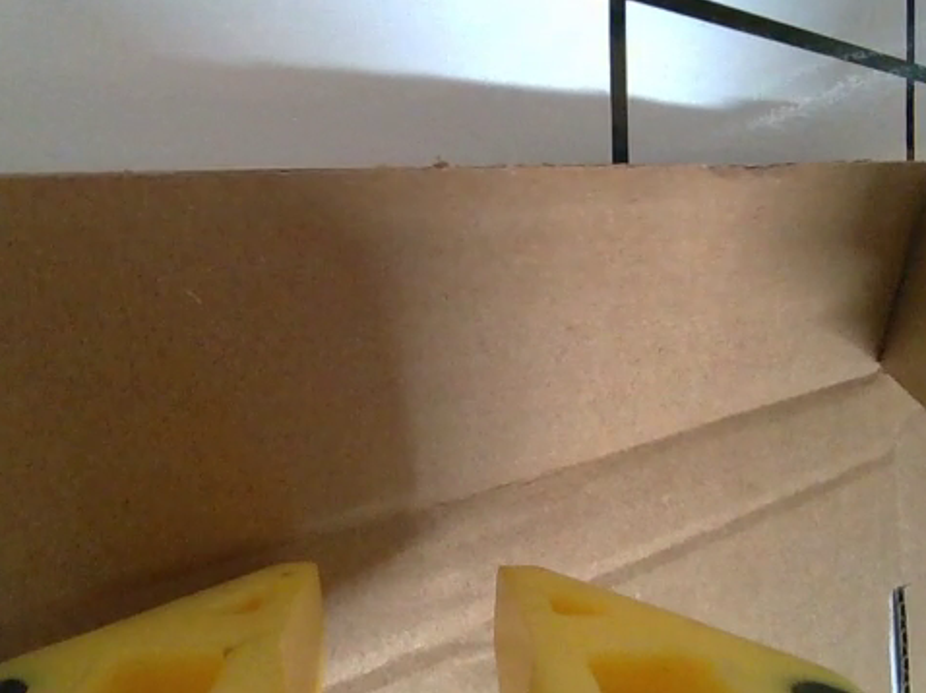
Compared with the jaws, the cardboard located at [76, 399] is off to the left.
